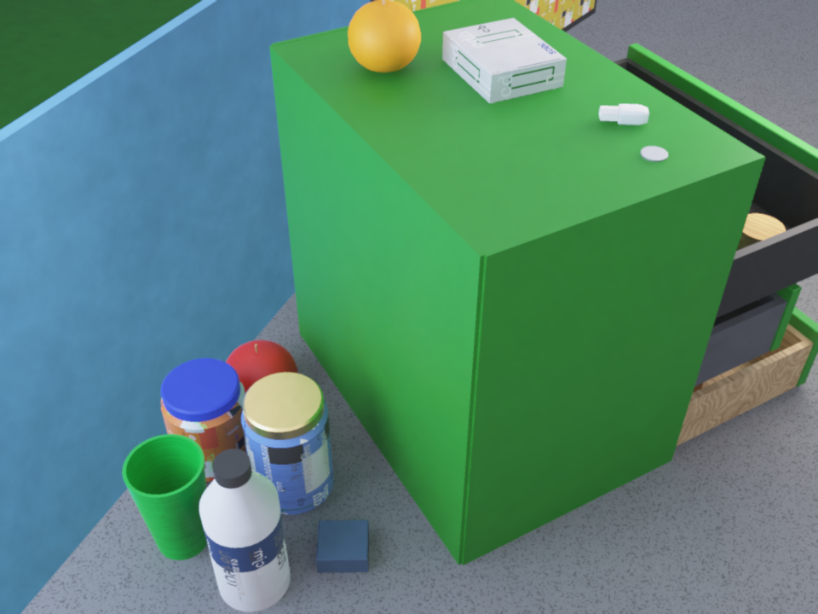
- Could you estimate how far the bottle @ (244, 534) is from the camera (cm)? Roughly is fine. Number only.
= 73
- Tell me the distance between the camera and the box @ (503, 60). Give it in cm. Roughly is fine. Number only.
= 75
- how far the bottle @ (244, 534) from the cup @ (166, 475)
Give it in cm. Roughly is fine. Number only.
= 15
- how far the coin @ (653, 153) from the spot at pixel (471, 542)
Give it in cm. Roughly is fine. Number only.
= 38
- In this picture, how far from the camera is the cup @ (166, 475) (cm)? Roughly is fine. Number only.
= 84
